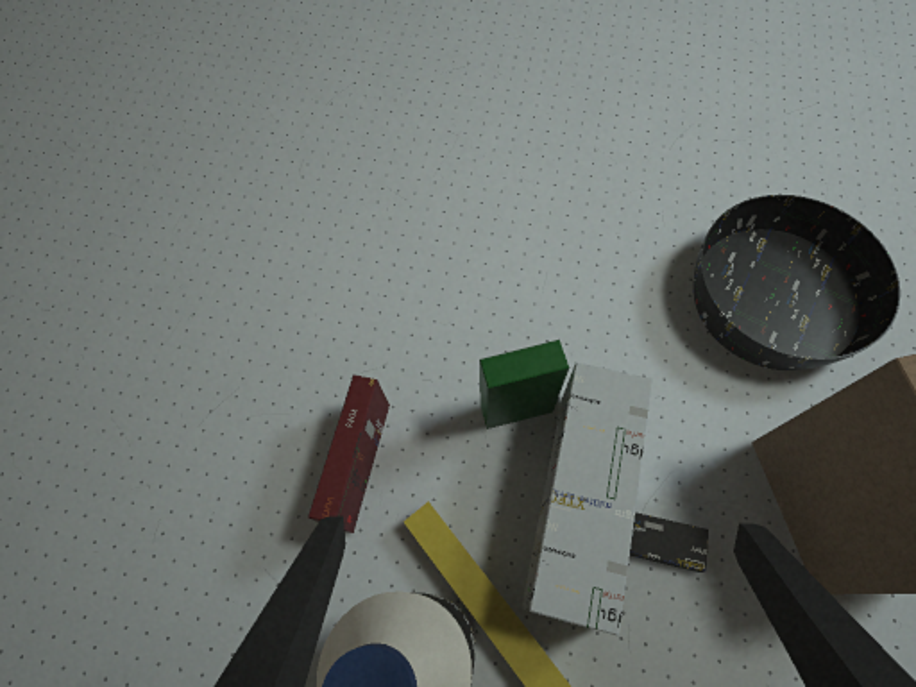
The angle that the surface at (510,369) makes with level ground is 1°.
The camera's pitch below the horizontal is 66°.
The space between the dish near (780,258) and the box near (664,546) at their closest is 12.7 centimetres.
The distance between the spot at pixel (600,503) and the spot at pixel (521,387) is 8.0 centimetres.
